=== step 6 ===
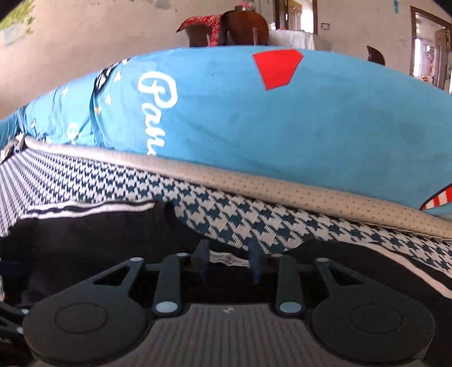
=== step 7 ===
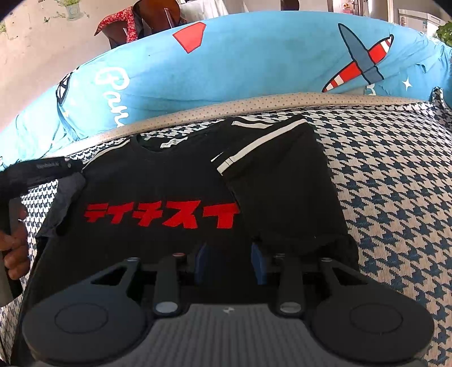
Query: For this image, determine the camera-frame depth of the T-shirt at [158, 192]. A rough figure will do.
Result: 24 centimeters or so.
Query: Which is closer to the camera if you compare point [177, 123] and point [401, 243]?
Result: Point [401, 243], I think.
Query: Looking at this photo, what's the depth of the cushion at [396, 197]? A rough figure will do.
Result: I'd say 17 centimeters.
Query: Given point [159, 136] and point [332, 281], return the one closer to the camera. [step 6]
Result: I'd say point [332, 281].
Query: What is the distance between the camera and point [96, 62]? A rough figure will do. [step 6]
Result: It's about 105 centimeters away.
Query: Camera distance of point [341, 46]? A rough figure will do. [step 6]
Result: That's 255 centimeters.
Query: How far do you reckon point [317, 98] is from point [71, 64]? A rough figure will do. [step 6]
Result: My estimate is 158 centimeters.
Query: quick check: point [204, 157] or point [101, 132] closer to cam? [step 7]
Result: Looks like point [204, 157].
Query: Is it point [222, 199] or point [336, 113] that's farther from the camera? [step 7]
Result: Point [336, 113] is the farther one.
